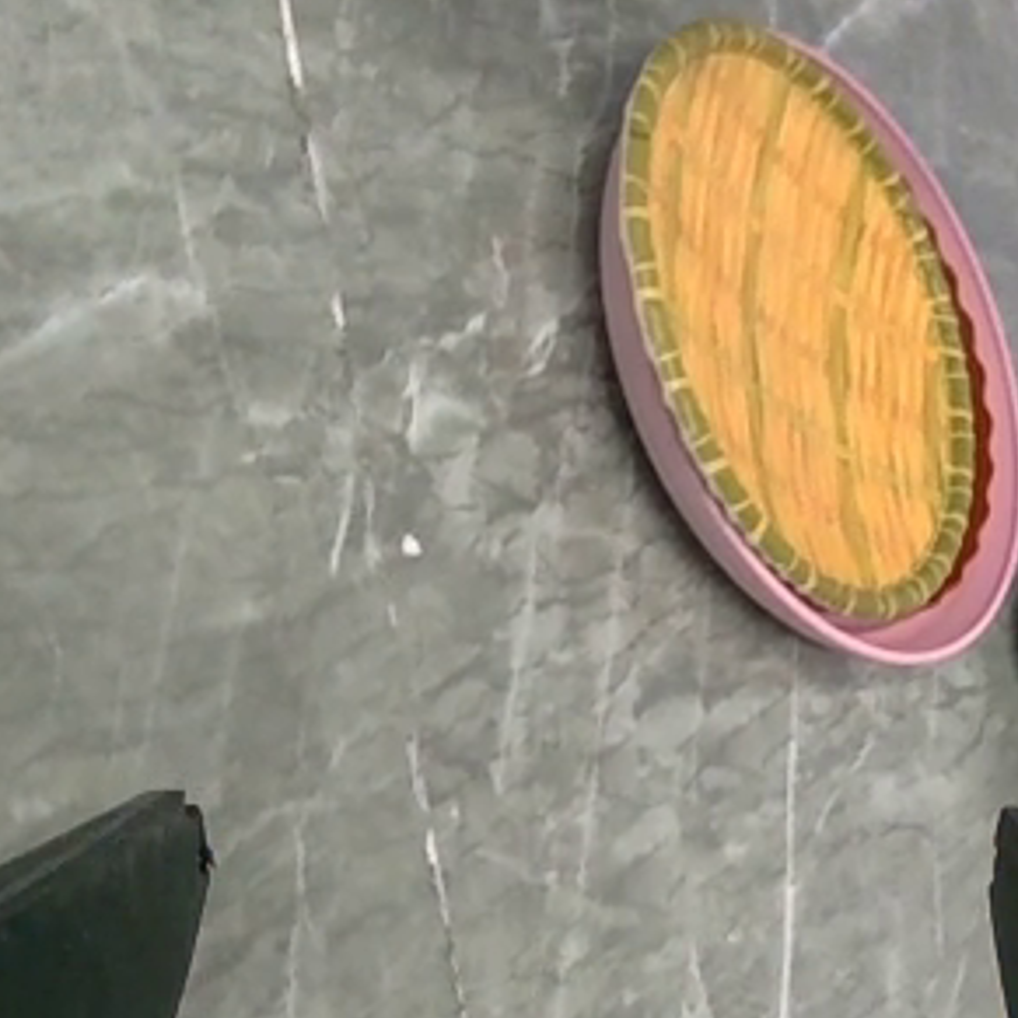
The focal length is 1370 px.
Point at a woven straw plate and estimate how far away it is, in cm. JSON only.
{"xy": [788, 285], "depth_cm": 41.7}
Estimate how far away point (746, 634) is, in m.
0.395
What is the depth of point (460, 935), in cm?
30.3
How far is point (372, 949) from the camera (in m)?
0.286
